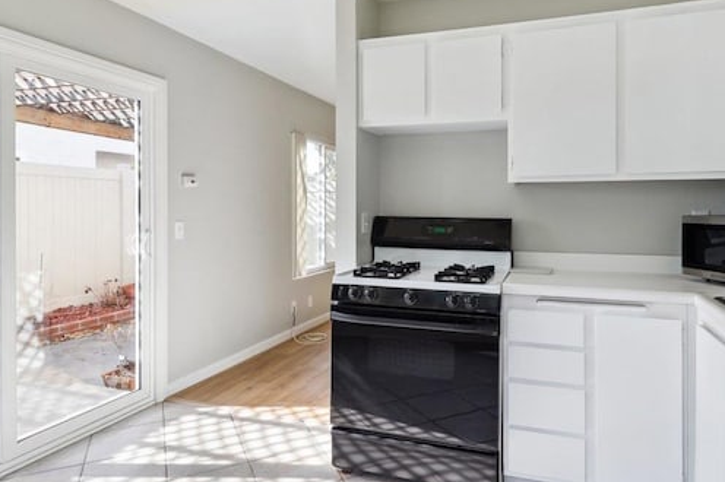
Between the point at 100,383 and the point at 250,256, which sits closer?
the point at 100,383

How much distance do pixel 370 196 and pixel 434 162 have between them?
0.42 meters

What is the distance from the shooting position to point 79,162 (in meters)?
2.83

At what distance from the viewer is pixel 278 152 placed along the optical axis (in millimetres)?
4579

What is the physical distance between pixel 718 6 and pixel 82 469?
3623 millimetres

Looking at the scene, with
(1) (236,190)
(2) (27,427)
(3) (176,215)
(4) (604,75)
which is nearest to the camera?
(4) (604,75)

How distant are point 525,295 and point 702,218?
0.87 meters

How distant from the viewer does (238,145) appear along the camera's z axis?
4.06 m

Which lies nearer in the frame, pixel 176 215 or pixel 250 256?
pixel 176 215

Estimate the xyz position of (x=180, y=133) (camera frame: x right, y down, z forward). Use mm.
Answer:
(-1263, -755, 3431)

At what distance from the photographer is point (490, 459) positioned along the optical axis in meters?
2.06

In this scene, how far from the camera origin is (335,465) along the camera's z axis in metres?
2.35

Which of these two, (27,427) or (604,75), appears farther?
(27,427)

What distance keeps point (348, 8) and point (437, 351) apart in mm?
1828

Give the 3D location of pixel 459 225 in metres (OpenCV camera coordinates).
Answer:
(0.54, -0.09, 2.61)

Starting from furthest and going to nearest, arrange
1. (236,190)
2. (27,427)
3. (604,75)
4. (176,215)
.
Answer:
(236,190), (176,215), (27,427), (604,75)

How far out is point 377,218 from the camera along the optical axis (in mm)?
2785

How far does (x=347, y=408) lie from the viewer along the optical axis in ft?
7.47

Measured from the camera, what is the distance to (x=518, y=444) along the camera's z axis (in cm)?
207

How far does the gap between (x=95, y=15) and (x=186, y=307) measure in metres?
1.92

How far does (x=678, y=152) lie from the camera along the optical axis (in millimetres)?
2014

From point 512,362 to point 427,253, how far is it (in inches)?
33.0

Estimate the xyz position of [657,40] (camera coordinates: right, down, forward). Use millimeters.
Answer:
(1308, -891, 2002)
